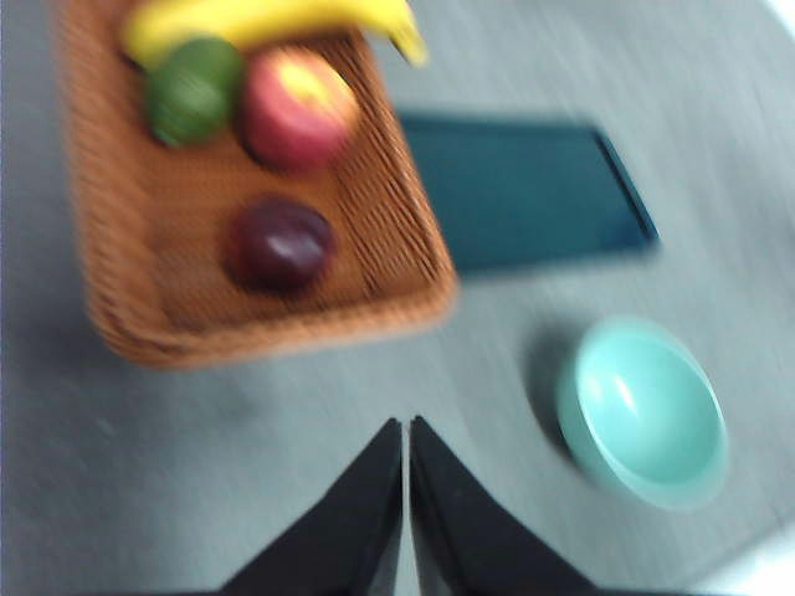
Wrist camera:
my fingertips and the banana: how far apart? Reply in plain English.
The separation between the fingertips and the banana measures 35 cm.
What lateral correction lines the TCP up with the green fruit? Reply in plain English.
Measured sideways from the fingers, the position of the green fruit is 13 cm left.
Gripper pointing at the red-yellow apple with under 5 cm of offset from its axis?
no
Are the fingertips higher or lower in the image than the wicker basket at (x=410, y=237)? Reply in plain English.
In the image, the fingertips appear lower than the wicker basket at (x=410, y=237).
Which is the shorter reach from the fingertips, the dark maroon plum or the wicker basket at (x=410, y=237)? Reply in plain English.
Relative to the fingertips, the closer of the dark maroon plum and the wicker basket is the dark maroon plum.
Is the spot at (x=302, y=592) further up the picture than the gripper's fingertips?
No.
